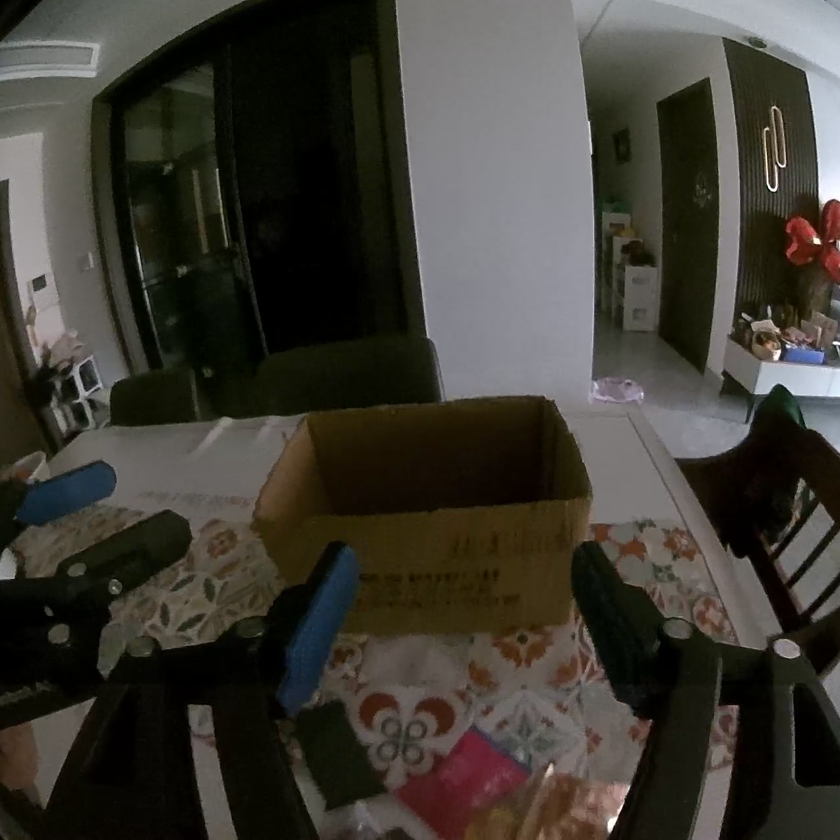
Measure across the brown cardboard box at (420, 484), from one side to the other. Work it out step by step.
Actual size ≈ 19.8 cm
Opposite edges: (415, 405), (431, 631)
Size in pixels = √((431 − 415)² + (631 − 405)²) = 227 px
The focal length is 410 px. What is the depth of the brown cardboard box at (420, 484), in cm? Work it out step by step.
Depth = focal length × actual size / size in pixels = 410 × 19.8 / 227 = 35.8 cm
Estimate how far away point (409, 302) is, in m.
1.339
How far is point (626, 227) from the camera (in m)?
3.309
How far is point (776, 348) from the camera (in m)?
1.614
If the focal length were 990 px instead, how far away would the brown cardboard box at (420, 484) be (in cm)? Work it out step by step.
Depth = focal length × actual size / size in pixels = 990 × 19.8 / 227 = 86.4 cm
